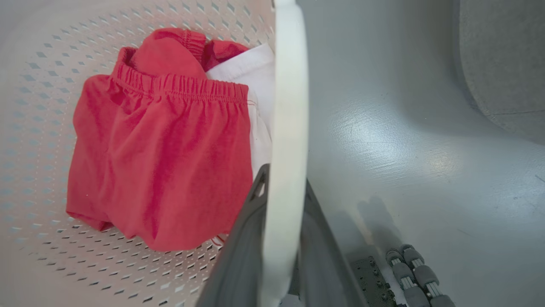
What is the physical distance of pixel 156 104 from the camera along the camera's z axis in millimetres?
165

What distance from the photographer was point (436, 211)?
0.302 metres

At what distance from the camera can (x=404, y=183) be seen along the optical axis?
30.7 centimetres

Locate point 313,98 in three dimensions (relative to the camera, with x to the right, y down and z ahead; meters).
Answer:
(0.063, -0.082, 0.319)

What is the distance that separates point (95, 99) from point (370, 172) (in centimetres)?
34.8

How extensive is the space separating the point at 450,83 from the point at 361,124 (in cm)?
12.6

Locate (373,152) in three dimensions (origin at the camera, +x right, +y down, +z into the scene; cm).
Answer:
(15.0, 0.1, 30.8)

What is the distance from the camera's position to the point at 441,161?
287 millimetres

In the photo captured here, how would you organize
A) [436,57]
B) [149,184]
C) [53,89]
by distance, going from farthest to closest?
[436,57]
[53,89]
[149,184]

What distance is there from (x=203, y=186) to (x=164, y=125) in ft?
0.183

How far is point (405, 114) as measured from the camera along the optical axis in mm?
291

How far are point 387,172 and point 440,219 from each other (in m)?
0.105

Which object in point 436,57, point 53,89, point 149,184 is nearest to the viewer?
point 149,184

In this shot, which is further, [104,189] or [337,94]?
[337,94]

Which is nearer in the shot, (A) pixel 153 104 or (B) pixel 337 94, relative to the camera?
(A) pixel 153 104

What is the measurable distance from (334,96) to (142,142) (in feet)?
0.852

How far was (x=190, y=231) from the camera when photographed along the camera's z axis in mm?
158

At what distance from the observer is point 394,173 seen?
0.307 meters

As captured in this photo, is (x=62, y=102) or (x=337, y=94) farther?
(x=337, y=94)

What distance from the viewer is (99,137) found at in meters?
0.191

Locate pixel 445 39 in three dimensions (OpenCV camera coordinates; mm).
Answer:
(232, -151, 269)

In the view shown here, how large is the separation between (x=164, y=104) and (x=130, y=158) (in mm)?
53

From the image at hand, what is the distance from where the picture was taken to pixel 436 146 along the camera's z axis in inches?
11.23
